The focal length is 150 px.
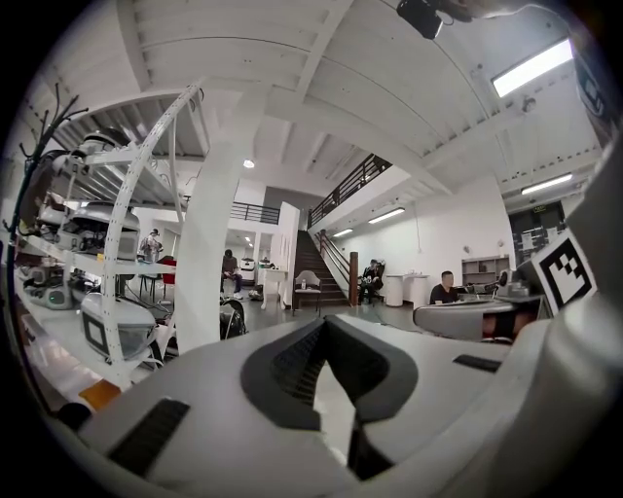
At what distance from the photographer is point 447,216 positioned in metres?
2.340

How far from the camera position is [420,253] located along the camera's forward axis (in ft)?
9.463

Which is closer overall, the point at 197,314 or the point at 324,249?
the point at 197,314

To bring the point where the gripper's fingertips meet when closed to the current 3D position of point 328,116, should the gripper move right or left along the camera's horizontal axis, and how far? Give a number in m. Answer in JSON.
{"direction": "right", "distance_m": 0.064}

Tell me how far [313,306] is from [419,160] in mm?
3102

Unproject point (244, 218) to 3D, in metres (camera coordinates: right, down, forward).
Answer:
(-3.112, -1.114, 5.554)

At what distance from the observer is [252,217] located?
5.641m

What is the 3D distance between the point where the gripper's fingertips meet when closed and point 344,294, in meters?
3.459

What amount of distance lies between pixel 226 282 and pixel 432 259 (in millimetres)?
4329

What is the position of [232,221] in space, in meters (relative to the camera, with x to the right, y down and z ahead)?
(-3.425, -0.939, 5.124)

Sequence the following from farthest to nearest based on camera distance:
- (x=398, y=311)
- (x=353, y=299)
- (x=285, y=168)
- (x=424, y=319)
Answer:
(x=285, y=168), (x=353, y=299), (x=398, y=311), (x=424, y=319)

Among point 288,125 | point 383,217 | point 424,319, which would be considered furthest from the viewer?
point 288,125

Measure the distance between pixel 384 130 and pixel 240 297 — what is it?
3.727 metres

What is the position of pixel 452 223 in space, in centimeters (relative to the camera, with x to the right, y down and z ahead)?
(249.3, -42.7, 224.5)

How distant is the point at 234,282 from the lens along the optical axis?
9.395 ft

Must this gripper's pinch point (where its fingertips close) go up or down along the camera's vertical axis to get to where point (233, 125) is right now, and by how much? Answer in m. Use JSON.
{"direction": "up", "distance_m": 0.923}

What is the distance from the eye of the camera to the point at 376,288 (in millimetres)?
3555

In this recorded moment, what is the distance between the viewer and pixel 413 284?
9.714 ft

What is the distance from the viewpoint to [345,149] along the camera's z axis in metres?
4.902

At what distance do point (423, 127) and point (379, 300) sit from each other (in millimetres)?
3774

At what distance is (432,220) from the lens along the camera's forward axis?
2.644 m

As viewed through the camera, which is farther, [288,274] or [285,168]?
[285,168]

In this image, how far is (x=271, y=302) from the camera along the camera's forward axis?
9.391 feet

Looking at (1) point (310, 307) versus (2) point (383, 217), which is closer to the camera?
(1) point (310, 307)

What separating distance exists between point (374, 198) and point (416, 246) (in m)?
1.456

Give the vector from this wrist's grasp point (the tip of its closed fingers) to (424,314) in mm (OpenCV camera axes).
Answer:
(97, 17, 13)

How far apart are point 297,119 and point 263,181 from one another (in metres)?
5.409
